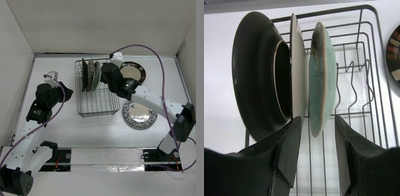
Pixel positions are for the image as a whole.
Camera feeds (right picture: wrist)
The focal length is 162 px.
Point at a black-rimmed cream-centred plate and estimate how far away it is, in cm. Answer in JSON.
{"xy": [257, 94], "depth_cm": 19.8}
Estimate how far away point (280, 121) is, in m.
0.240
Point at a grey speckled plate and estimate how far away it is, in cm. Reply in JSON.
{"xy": [299, 69], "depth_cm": 22.4}
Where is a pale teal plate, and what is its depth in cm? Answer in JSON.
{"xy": [323, 81], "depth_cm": 20.3}
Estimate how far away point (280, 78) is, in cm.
23.9
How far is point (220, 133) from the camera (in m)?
0.413
